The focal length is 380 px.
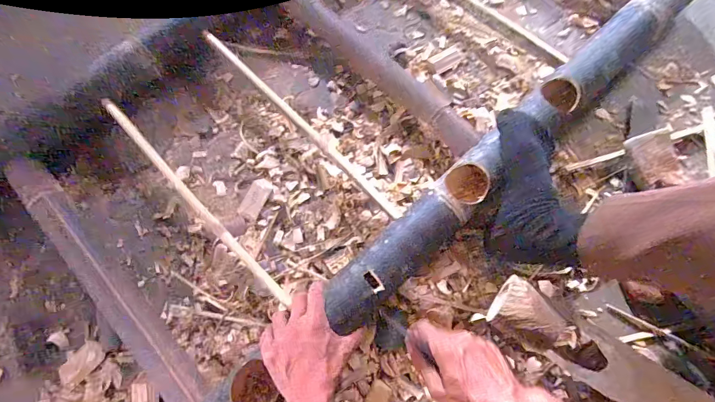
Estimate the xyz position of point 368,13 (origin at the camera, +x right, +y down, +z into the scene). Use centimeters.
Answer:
(2.1, -35.1, 71.3)

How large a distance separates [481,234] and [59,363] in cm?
61.4

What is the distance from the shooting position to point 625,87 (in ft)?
2.140

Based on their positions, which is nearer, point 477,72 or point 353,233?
point 353,233

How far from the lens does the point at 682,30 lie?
0.672 meters

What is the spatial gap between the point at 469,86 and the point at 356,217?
305 mm

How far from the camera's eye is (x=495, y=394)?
1.160ft

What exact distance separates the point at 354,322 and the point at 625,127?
549 mm

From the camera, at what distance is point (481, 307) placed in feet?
1.799

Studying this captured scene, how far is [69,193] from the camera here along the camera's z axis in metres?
0.581

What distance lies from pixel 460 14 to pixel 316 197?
0.445 m

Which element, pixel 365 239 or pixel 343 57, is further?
pixel 343 57

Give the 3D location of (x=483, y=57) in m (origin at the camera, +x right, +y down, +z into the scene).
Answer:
(0.223, -0.255, 0.675)

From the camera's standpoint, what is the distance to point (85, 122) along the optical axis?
0.596 metres

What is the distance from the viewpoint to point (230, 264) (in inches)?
22.15

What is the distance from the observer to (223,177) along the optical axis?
617mm

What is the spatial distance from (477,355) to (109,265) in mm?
509

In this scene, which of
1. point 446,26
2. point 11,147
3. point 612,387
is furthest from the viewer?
point 446,26

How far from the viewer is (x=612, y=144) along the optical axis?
2.010 feet

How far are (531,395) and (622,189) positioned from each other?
396mm

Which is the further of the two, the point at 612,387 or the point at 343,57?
the point at 343,57

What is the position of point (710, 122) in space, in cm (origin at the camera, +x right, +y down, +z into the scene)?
(54.4, -12.1, 58.9)

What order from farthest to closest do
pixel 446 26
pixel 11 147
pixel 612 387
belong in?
pixel 446 26 > pixel 11 147 > pixel 612 387
